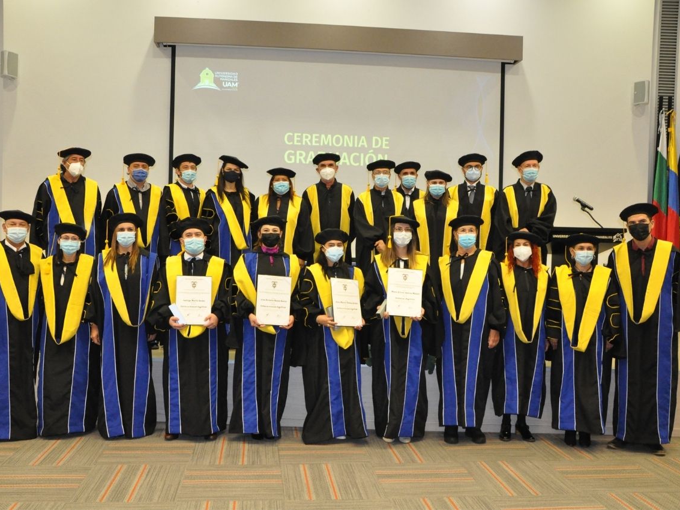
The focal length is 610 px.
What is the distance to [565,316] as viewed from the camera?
4528mm

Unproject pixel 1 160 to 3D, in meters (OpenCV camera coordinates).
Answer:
(-4.01, -1.12, 7.08)

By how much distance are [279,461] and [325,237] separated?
1575 mm

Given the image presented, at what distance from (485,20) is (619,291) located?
14.7 ft

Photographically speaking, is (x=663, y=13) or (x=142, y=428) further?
(x=663, y=13)

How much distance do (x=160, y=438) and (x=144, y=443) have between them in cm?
14

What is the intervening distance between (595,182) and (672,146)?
3.22ft

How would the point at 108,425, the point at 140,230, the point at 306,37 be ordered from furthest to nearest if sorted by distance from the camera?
the point at 306,37 > the point at 140,230 > the point at 108,425

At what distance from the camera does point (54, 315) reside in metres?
4.30

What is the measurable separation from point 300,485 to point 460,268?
199 centimetres

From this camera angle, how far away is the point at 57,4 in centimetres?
708

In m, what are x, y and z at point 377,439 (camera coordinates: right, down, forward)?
(0.28, 1.37, 4.51)

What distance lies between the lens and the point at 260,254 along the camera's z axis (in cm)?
450

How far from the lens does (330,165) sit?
5.54m

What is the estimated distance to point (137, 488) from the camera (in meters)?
3.42

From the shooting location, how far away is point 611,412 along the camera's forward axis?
4.84 meters

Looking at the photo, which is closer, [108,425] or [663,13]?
[108,425]

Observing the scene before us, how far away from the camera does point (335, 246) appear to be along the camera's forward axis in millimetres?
4407

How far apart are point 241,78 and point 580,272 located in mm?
4666

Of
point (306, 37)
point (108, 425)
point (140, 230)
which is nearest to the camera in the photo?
point (108, 425)

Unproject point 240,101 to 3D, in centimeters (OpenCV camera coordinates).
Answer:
(-121, -186, 734)

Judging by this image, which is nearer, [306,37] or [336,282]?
[336,282]

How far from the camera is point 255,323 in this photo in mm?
4263
